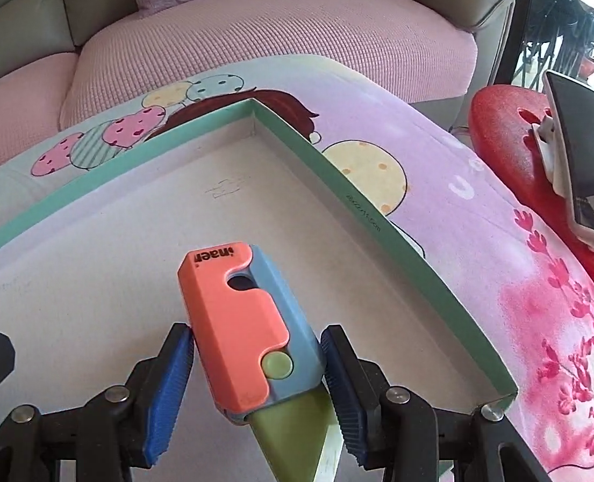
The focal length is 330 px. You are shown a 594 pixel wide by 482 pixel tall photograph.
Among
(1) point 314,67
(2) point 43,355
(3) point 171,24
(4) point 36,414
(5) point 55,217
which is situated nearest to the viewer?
(4) point 36,414

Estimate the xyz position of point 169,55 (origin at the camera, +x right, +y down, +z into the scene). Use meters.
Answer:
(-0.169, -0.261, 0.381)

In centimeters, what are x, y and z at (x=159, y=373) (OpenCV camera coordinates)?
(-3.8, 3.8, 8.3)

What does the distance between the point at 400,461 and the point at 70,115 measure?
1.646 feet

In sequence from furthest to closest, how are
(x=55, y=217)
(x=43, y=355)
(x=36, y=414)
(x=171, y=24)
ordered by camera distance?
(x=171, y=24), (x=55, y=217), (x=43, y=355), (x=36, y=414)

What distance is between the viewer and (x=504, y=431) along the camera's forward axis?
0.06 metres

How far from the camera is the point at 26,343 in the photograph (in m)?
0.14

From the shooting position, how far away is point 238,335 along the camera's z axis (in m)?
0.11

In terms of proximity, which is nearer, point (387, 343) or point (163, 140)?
point (387, 343)

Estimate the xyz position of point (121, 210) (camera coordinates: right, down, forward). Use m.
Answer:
(-0.116, -0.021, 0.197)

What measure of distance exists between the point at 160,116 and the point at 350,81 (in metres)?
0.19

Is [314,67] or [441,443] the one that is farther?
[314,67]

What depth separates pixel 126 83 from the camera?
36.1 centimetres

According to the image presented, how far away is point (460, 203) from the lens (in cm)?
19.4

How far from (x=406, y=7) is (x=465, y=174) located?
54.4cm

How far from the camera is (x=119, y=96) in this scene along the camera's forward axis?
0.36 metres

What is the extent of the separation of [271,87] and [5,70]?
0.80 metres

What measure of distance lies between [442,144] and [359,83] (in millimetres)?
116

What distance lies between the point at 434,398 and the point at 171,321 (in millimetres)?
135

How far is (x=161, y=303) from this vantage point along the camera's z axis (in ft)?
0.53

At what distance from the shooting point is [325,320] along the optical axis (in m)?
0.16

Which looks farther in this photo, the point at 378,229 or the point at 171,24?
the point at 171,24

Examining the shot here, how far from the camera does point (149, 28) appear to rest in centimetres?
46.2
